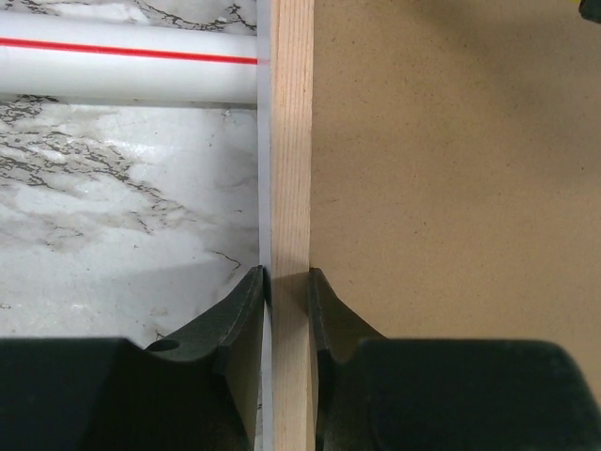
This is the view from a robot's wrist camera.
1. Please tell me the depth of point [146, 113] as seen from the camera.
Its depth is about 0.150 m.
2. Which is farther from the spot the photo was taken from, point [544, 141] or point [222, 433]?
Farther: point [544, 141]
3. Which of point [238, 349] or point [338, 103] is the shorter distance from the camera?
Point [238, 349] is in front.
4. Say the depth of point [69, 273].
Looks like 0.150 m.
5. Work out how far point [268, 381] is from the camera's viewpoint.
It's 0.158 m away.
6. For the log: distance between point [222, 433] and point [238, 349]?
They're about 0.018 m apart.
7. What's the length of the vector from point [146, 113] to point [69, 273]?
It comes to 0.073 m.
